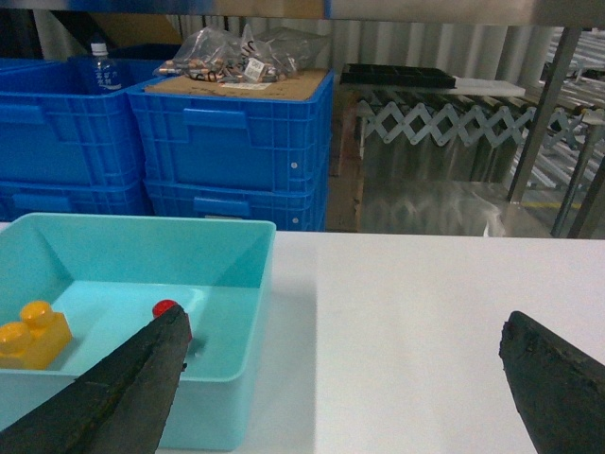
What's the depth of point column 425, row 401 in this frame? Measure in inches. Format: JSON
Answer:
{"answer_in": 14.6}
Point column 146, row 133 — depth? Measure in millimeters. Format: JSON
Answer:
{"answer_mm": 654}
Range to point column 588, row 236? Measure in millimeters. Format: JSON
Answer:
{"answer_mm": 1039}
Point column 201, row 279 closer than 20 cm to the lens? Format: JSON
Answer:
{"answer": false}
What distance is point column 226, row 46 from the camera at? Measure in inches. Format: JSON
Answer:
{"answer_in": 31.2}
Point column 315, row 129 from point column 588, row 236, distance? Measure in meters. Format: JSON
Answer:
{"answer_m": 0.872}
